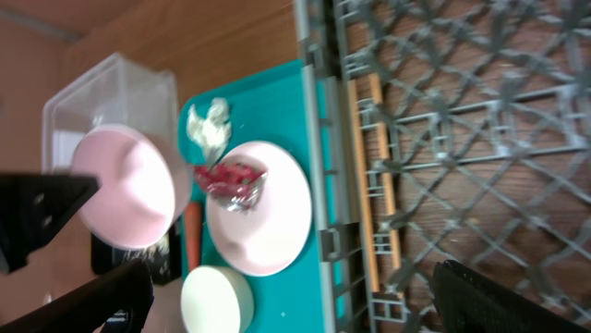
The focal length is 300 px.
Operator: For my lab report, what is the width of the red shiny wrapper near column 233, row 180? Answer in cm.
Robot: 6.6 centimeters
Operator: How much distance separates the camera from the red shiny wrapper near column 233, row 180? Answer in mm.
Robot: 429 millimeters
